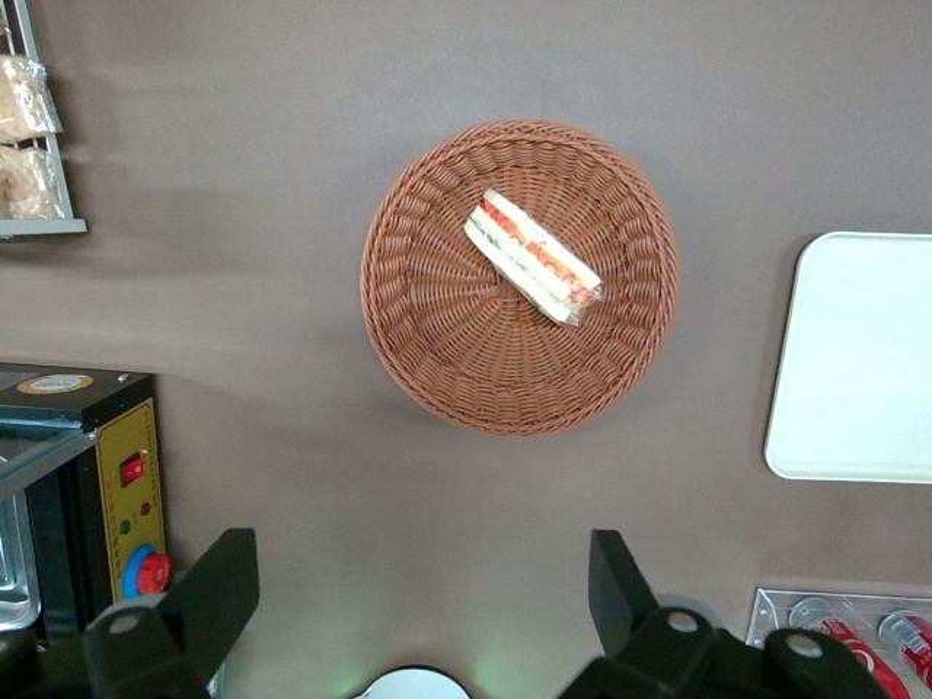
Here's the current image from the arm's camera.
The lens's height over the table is 57.8cm.
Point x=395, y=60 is 0.0cm above the table.
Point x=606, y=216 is 1.6cm above the table.
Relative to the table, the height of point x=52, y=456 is 16.6cm.
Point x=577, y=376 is 2.1cm above the table.
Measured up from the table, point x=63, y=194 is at 2.4cm.
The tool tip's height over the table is 43.3cm.
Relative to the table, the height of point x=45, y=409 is 12.6cm.
